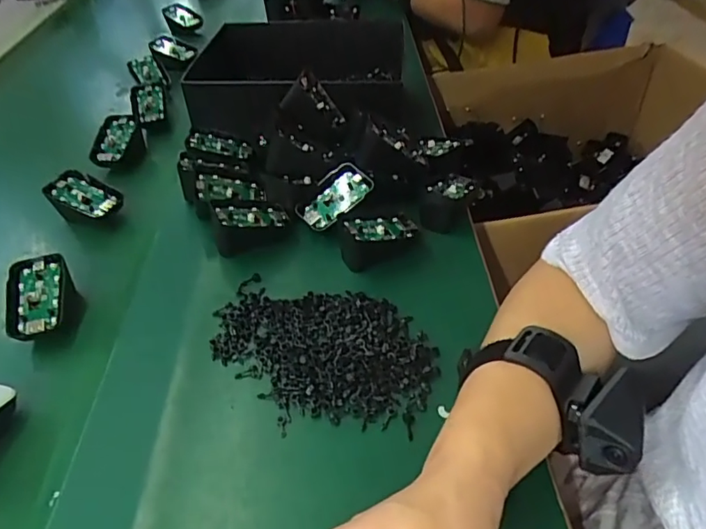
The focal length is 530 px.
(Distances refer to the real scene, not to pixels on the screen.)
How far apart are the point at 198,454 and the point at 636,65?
923 mm

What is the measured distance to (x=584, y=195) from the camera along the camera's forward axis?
3.104ft

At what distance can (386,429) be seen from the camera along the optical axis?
34.8 centimetres

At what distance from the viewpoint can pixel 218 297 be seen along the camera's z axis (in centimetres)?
43.7

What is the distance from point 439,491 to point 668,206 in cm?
18.2

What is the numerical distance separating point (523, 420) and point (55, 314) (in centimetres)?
35.2

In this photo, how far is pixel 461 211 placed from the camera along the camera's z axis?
0.480m

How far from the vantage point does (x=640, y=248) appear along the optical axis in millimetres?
294

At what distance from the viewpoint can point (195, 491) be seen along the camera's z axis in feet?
1.064

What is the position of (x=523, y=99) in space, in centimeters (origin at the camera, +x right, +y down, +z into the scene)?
(29.5, -28.5, 92.0)

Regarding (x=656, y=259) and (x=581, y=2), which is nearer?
(x=656, y=259)

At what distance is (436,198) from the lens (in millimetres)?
479

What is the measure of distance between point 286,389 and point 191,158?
27.9cm

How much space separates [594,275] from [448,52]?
2.434 feet

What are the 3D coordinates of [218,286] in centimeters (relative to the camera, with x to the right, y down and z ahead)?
(-11.3, 1.8, 44.8)

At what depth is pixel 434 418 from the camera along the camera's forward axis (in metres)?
0.352

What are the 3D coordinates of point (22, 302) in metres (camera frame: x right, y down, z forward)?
(-0.258, 0.030, 0.416)

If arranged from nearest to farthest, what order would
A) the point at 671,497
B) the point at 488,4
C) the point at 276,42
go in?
the point at 671,497
the point at 276,42
the point at 488,4

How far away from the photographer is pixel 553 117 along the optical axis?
3.088 feet

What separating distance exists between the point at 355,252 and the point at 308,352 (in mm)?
97

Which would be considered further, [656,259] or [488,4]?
[488,4]

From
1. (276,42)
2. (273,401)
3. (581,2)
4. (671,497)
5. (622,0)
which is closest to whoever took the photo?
(671,497)
